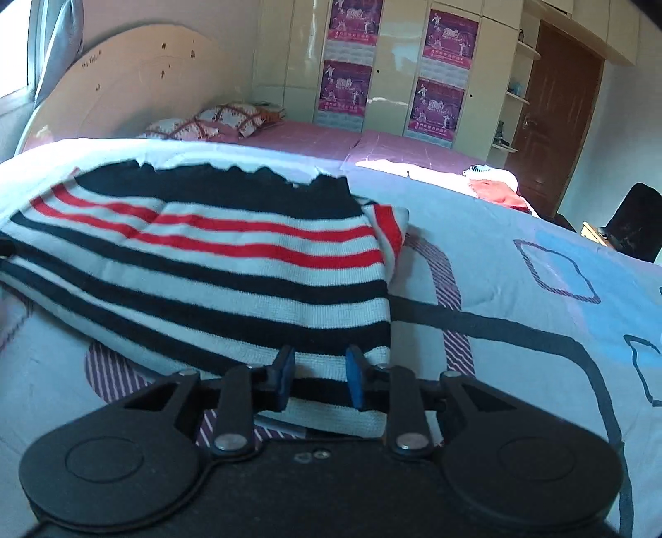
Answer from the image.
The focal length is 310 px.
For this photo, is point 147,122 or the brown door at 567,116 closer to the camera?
Point 147,122
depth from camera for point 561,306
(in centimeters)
Around 26 cm
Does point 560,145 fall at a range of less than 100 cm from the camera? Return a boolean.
False
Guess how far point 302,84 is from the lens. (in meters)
Around 2.18 m
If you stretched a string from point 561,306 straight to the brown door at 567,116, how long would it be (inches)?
Around 131 in
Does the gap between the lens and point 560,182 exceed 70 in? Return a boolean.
True
